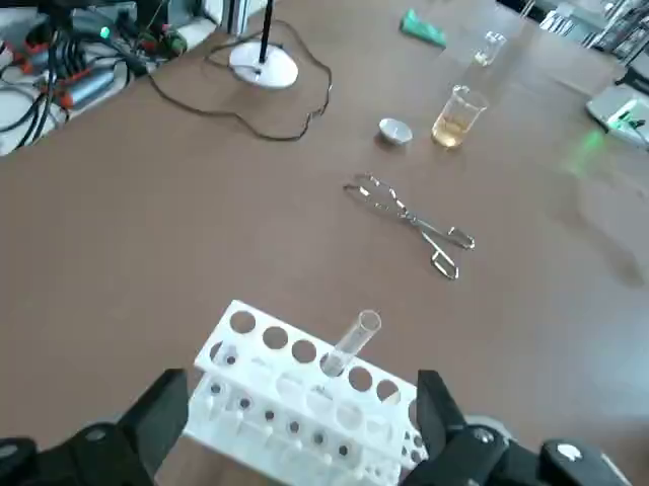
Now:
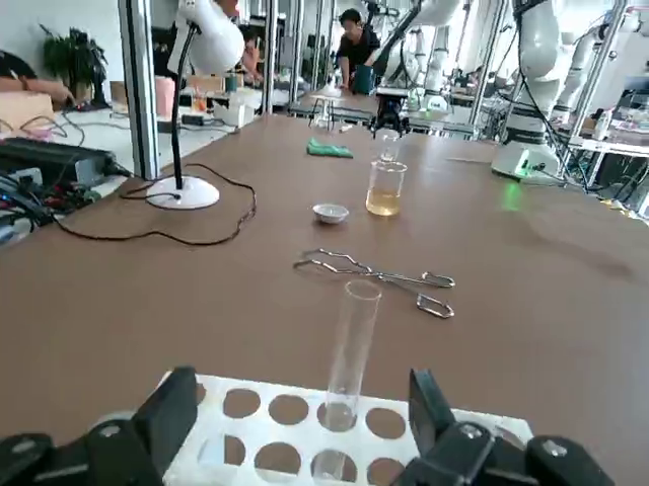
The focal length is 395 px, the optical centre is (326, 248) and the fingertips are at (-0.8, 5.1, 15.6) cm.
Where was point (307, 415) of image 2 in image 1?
[313, 358]
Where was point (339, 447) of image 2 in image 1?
[326, 385]
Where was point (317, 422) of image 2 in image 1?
[319, 366]
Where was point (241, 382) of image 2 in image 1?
[277, 321]
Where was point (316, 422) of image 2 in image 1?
[318, 365]
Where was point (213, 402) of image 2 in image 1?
[257, 332]
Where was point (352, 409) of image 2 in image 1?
[344, 363]
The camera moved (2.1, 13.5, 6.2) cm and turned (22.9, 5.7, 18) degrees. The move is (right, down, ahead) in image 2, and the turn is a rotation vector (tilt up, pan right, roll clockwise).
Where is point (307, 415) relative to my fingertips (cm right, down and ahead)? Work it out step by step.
Same point in image 1: (313, 358)
Lens distortion: small
Corrected for the turn = (313, 358) rotated by (-22.9, -5.7, -18) degrees = (338, 565)
Parallax in y = 565 − 415 = 150 px
Pixels from centre = 565 − 248 = 317 px
Depth = (focal length × move down − pixels from centre × move ahead) ÷ parallax = (395 × 13.5 − 317 × 6.2) ÷ 150 = (5332.5 − 1965.4) ÷ 150 = 3367.1 ÷ 150 = 22.4 cm
Right of the camera ≈ -1.0 cm
Down from the camera ≈ 9.6 cm
Offset = (right, down, depth) − fingertips = (-1.0, 9.6, 22.4) − (-0.8, 5.1, 15.6) = (-0.2, 4.5, 6.8) cm
Would closing now pinch that exact spot? no
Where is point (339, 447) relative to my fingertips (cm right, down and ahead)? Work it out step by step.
Same point in image 1: (326, 385)
Lens distortion: small
Corrected for the turn = (326, 385) rotated by (-22.9, -5.7, -18) degrees = (365, 598)
Parallax in y = 598 − 447 = 151 px
Pixels from centre = 598 − 248 = 350 px
Depth = (focal length × move down − pixels from centre × move ahead) ÷ parallax = (395 × 13.5 − 350 × 6.2) ÷ 151 = (5332.5 − 2170) ÷ 151 = 3162.5 ÷ 151 = 20.9 cm
Right of the camera = (x − centre x) × depth ÷ focal length = (339 − 326) × 20.9 ÷ 395 = 0.7 cm
Down from the camera = (y − centre y) × depth ÷ focal length = (447 − 248) × 20.9 ÷ 395 = 10.5 cm
Offset = (right, down, depth) − fingertips = (0.7, 10.5, 20.9) − (-0.8, 5.1, 15.6) = (1.5, 5.4, 5.3) cm
Would closing now pinch that exact spot? no
